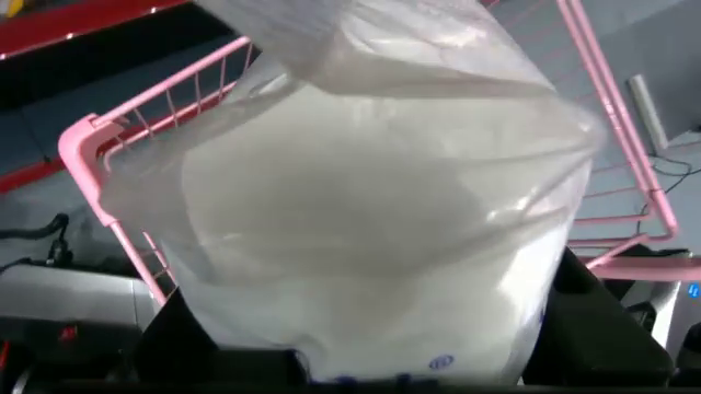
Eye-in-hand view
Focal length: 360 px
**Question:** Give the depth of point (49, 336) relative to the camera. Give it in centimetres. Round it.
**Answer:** Close to 65 cm.

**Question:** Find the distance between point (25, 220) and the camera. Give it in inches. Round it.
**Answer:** I'd say 34 in.

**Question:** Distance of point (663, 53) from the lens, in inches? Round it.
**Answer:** About 51 in from the camera.

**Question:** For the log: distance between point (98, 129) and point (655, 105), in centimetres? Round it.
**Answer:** 165 cm

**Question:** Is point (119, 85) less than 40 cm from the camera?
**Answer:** No

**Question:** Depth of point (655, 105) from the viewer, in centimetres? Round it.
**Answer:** Roughly 128 cm from the viewpoint.

